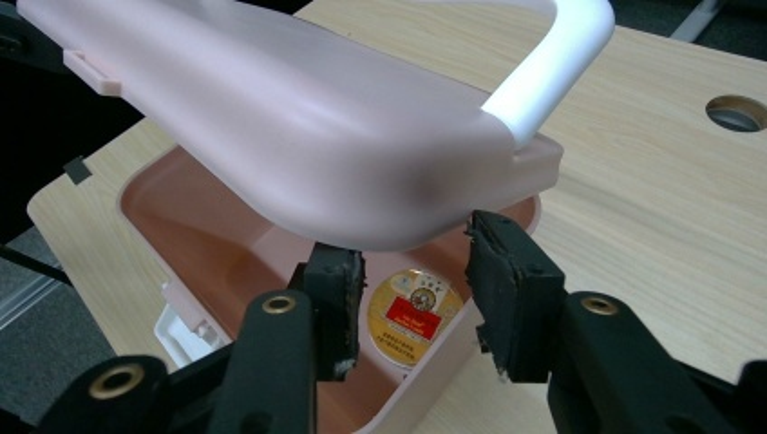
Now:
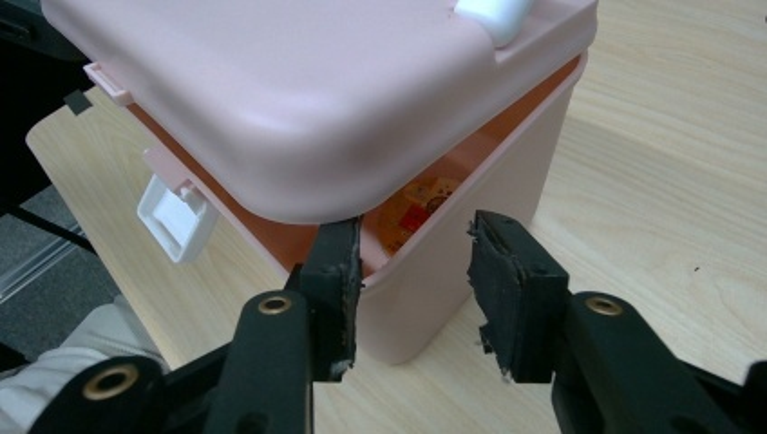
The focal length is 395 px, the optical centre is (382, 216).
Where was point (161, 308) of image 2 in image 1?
hidden
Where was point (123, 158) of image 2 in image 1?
[124, 231]
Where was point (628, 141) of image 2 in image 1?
[589, 227]
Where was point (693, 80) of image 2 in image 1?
[645, 167]
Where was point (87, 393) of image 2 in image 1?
on the gripper
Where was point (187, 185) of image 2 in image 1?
[201, 324]
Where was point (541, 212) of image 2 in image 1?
hidden
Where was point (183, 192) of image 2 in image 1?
[199, 331]
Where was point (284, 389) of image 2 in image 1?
on the gripper
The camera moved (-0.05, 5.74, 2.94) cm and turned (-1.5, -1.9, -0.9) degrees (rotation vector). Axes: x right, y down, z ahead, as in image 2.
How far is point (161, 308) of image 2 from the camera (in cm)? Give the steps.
Match in image 1: hidden, so can't triangulate
Depth by eye ≈ 27.8 cm
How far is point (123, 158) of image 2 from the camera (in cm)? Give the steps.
Match in image 1: (124, 231)
Lens distortion: small
Corrected for the turn = (124, 231) rotated by (1.5, 1.9, 0.9) degrees = (142, 217)
Parallax in y = 217 − 158 = 59 px
Pixels from centre = 217 − 216 = 1 px
Depth = (focal length × move down − pixels from centre × move ahead) ÷ parallax = (395 × 5.74 − 1 × 2.94) ÷ 59 = (2267.3 − 2.94) ÷ 59 = 2264.36 ÷ 59 = 38.4 cm
